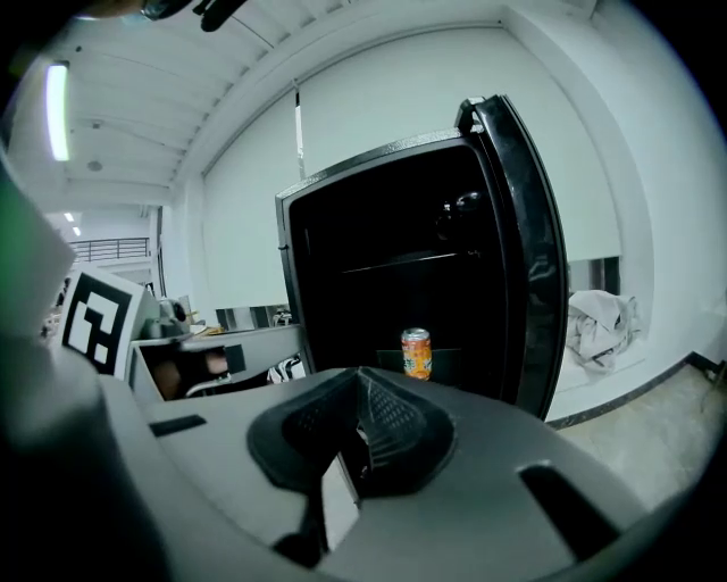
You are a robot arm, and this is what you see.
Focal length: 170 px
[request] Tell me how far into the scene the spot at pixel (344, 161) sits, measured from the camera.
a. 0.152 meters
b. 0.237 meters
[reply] b. 0.237 meters
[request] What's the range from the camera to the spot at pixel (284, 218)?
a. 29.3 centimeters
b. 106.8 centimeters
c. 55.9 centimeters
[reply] a. 29.3 centimeters
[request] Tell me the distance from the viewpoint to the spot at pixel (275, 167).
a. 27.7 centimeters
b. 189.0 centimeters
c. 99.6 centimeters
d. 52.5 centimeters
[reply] c. 99.6 centimeters
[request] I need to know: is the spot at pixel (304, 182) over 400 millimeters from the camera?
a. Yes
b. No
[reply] b. No
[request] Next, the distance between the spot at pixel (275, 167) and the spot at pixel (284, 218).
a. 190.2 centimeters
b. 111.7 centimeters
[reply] b. 111.7 centimeters
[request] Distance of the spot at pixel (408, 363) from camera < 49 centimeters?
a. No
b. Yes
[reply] b. Yes
